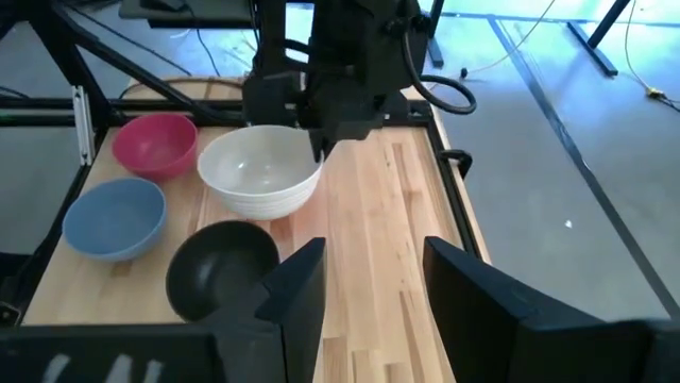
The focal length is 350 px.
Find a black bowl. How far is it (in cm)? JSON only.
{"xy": [225, 259], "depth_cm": 54.4}
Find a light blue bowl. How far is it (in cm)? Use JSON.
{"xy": [114, 219], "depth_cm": 60.4}
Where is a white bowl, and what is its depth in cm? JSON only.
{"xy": [258, 166], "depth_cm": 46.1}
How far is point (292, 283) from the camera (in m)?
0.073
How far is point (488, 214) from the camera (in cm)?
180.7
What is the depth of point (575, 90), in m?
2.586
